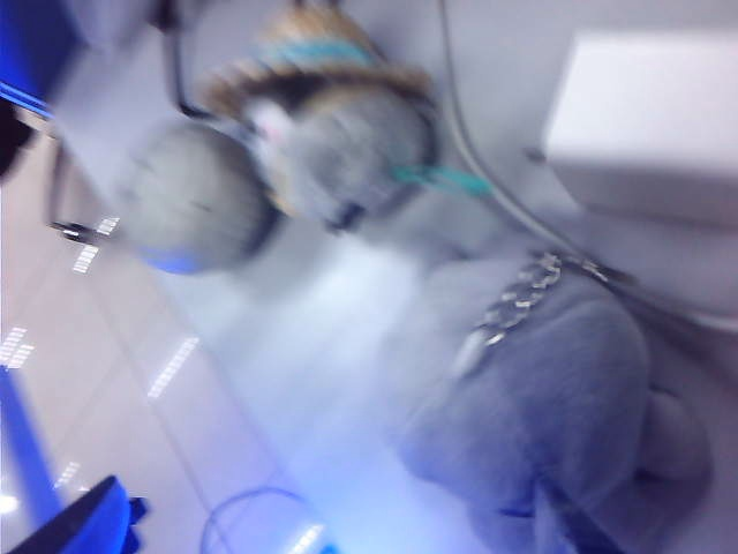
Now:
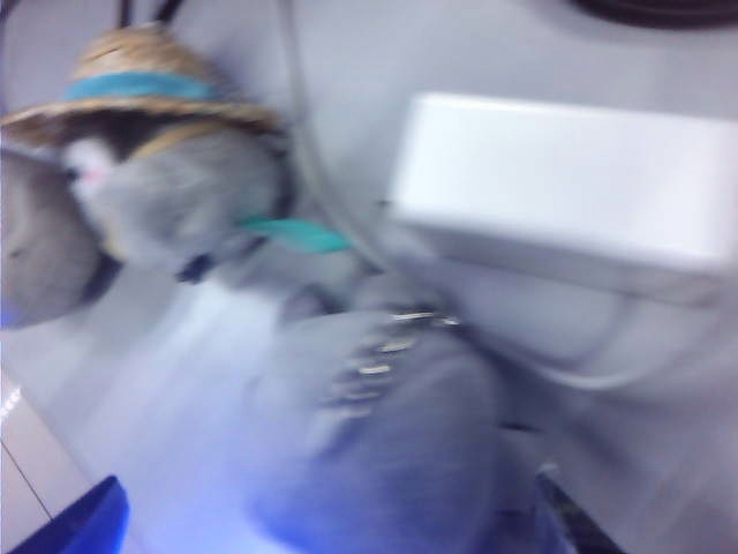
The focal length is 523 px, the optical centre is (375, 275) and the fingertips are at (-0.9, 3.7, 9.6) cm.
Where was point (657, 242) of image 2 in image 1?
out of view
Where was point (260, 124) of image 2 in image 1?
[415, 90]
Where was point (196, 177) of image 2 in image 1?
[363, 131]
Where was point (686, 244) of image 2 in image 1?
out of view
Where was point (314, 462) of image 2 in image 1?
[456, 386]
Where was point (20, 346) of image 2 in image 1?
[195, 295]
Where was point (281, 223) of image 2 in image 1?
[431, 174]
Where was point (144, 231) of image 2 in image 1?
[314, 179]
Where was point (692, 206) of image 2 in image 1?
out of view
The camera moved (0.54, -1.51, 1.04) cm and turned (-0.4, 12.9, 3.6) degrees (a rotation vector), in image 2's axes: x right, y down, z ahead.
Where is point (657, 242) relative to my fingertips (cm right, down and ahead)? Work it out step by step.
Match in image 1: out of view, so can't triangulate
Depth by eye: about 10.0 cm
Right of the camera = (x - centre x) * depth / focal length = (657 - 375) * 10.0 / 523 = 5.4 cm
Down from the camera = (y - centre y) * depth / focal length = (242 - 275) * 10.0 / 523 = -0.6 cm
Offset = (right, down, depth) - fingertips = (5.4, -0.6, 10.0) - (-0.9, 3.7, 9.6) = (6.3, -4.3, 0.4) cm
Between the fingers? no
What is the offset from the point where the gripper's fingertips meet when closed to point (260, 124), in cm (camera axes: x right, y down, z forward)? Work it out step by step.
Match in image 1: (415, 90)
Lens distortion: small
With the camera's turn undone = (415, 90) rotated by (0.4, -12.9, -3.6) degrees = (285, 85)
Shift in y = 85 - 124 = -39 px
Pixels from centre = 85 - 275 = -190 px
Depth = (focal length * move down - pixels from centre * move ahead) / shift = (523 * (-1.51) - (-190) * 1.04) / (-39) = (-789.73 - (-197.6)) / (-39) = -592.13 / (-39) = 15.2 cm
Right of the camera = (x - centre x) * depth / focal length = (260 - 375) * 15.2 / 523 = -3.3 cm
Down from the camera = (y - centre y) * depth / focal length = (124 - 275) * 15.2 / 523 = -4.4 cm
Offset = (right, down, depth) - fingertips = (-3.3, -4.4, 15.2) - (-0.9, 3.7, 9.6) = (-2.4, -8.1, 5.6) cm
Between the fingers? no
